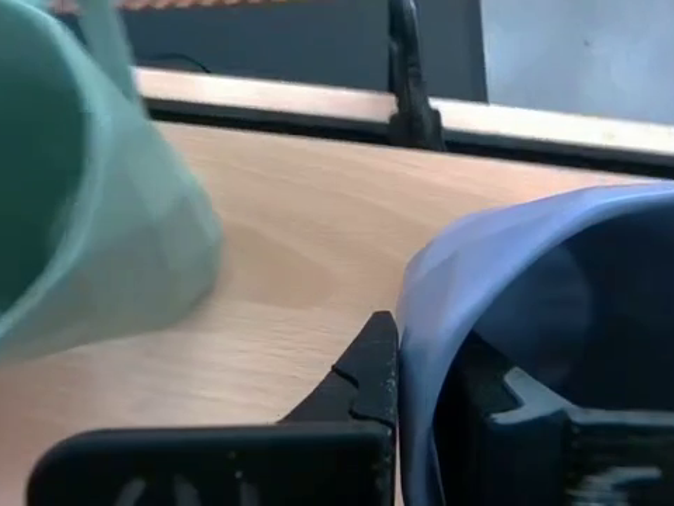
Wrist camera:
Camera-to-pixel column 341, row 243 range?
18.6 cm
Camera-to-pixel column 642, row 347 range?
12.5 cm
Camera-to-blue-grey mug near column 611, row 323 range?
13.1 cm
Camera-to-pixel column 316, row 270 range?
18.6 cm
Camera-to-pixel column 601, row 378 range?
13.2 cm
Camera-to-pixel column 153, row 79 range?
24.9 cm
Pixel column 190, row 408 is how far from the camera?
18.2 cm
